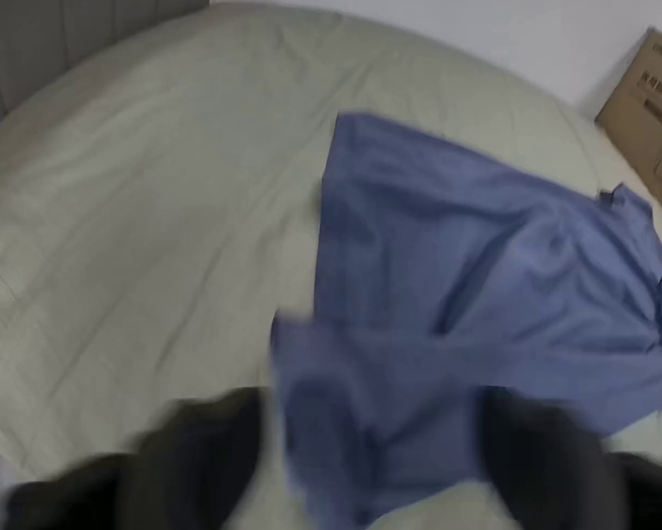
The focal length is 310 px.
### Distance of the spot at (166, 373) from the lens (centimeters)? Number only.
16.6

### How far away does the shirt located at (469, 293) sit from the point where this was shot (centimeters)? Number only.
23.0

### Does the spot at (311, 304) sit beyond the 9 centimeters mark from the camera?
Yes.

